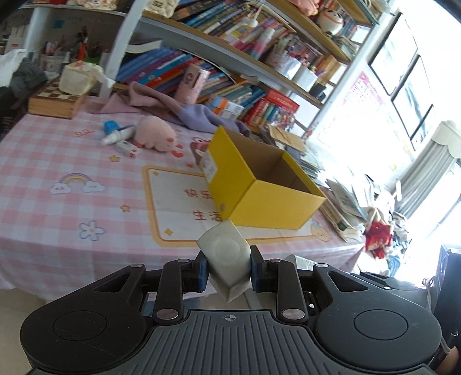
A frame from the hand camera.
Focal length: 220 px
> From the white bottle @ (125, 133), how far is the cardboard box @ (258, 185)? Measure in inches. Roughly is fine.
approximately 13 in
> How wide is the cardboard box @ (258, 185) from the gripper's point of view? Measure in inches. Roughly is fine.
approximately 12 in
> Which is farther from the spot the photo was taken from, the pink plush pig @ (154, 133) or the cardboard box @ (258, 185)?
the pink plush pig
